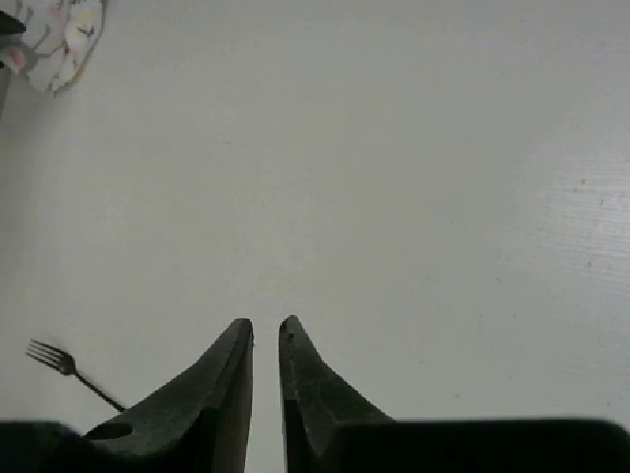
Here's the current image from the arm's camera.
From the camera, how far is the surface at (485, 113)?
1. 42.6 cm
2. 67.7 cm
1. 42.6 cm
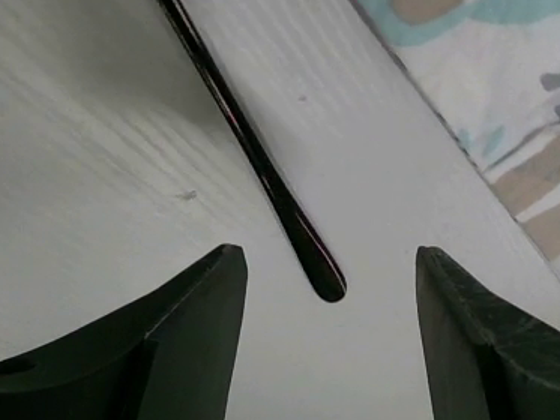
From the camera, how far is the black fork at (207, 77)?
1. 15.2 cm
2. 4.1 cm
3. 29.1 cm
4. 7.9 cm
1. 15.2 cm
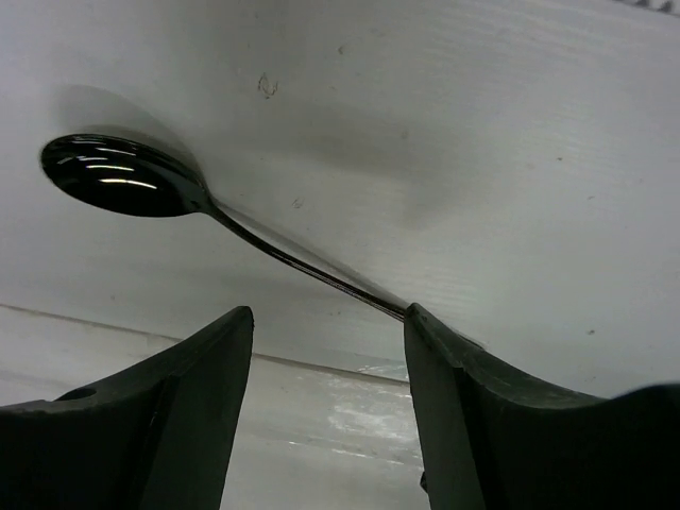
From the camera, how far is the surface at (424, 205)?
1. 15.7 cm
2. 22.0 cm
1. 15.7 cm
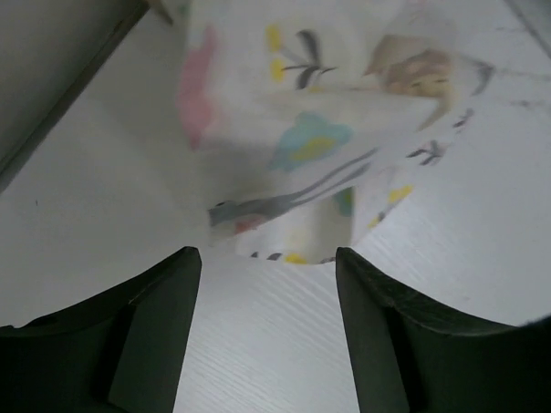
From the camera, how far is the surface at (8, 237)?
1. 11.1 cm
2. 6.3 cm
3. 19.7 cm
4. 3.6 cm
3. 19.7 cm
